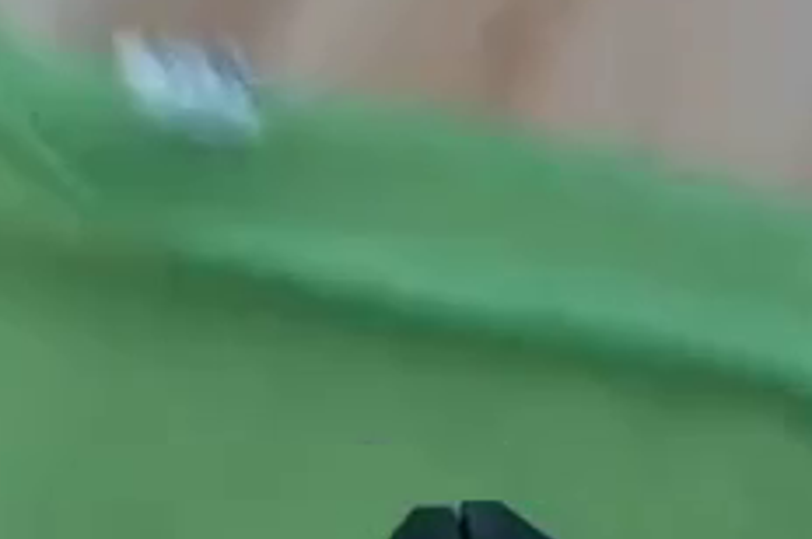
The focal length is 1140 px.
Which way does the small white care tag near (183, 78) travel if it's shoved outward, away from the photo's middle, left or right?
Left
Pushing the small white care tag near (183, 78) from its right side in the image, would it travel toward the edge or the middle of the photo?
The edge
